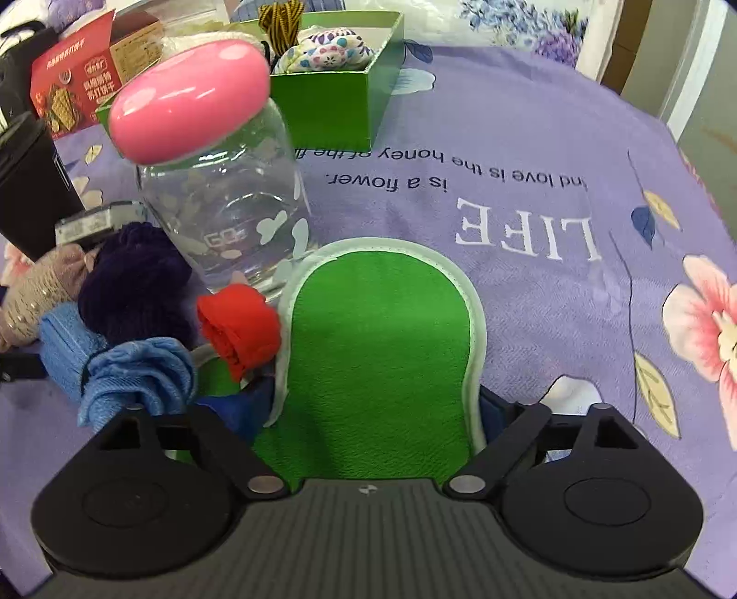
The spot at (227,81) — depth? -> 8.7 centimetres
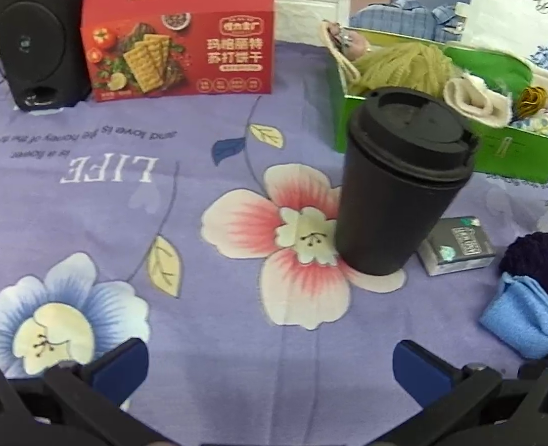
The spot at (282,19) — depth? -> 50.0 centimetres
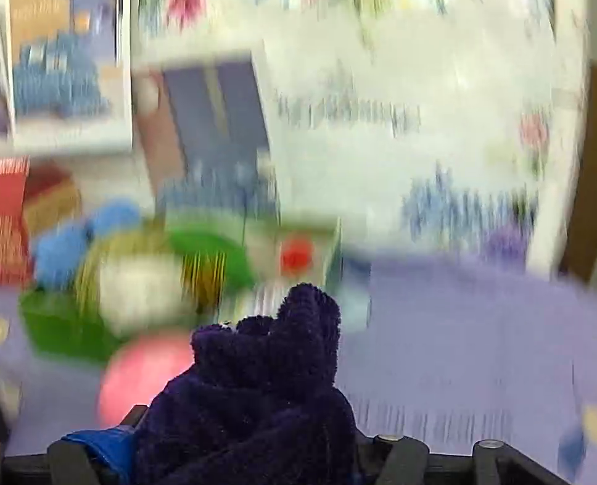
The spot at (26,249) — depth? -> 48.9 centimetres
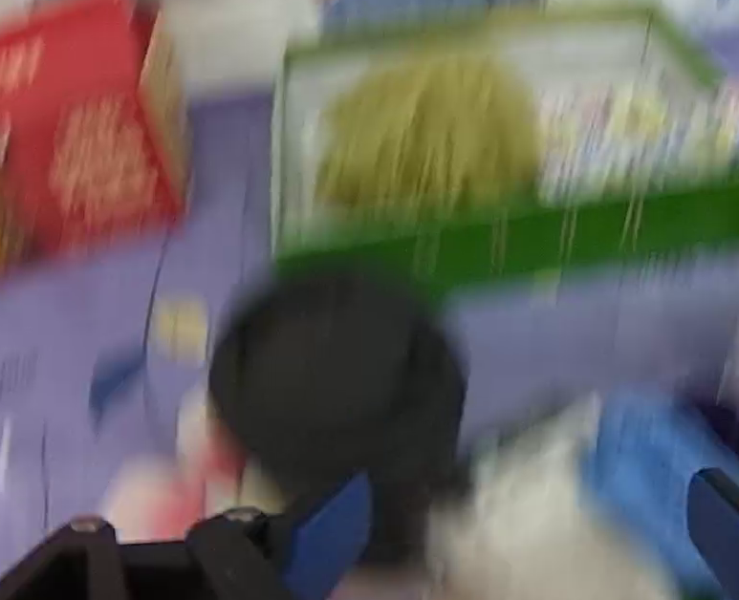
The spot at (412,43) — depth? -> 49.4 centimetres
